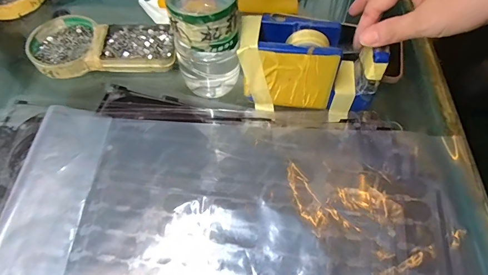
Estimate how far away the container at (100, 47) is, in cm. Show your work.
Edge pixels: (25, 50), (172, 40)
Physical size ~ 17.6 cm
Size in pixels = sqrt((172 - 25)**2 + (50 - 40)**2) = 147 px
Focal length ~ 330 px
Depth = focal length * physical size / size in pixels = 330 * 17.6 / 147 = 39.5 cm
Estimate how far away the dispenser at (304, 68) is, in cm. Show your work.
Edge pixels: (236, 53), (382, 77)
Physical size ~ 14.8 cm
Size in pixels = sqrt((382 - 236)**2 + (77 - 53)**2) = 148 px
Depth = focal length * physical size / size in pixels = 330 * 14.8 / 148 = 33.0 cm
